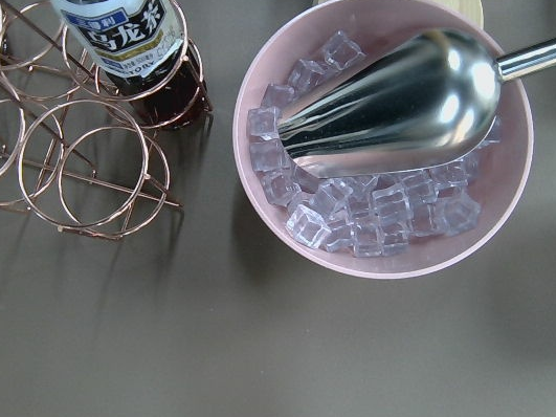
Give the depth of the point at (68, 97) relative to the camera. 434 millimeters
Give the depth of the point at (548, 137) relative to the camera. 419 millimeters
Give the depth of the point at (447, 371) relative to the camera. 395 millimeters
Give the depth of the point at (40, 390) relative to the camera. 400 millimeters
